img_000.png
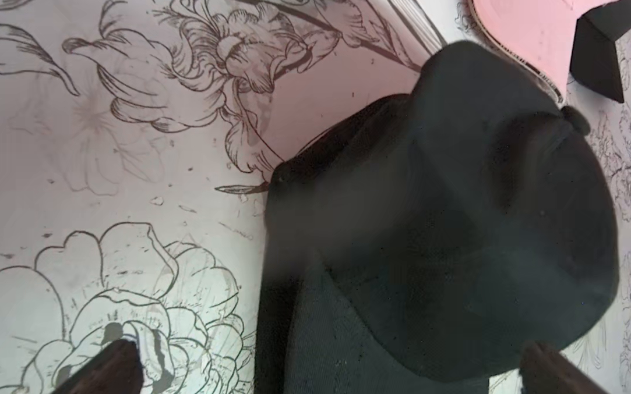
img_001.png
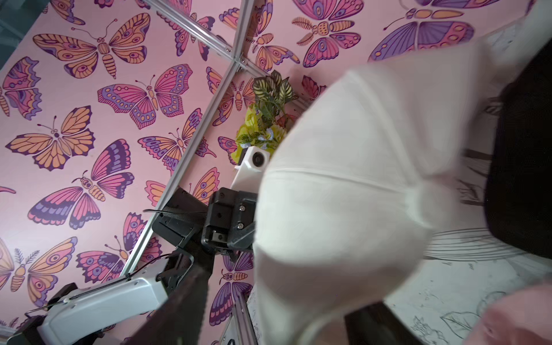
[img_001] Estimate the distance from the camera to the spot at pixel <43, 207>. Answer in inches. 22.5 in.
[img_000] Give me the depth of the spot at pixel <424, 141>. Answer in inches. 5.2 in.
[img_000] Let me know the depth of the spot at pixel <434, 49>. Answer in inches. 11.3 in.
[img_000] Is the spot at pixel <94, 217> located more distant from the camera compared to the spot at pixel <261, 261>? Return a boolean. False
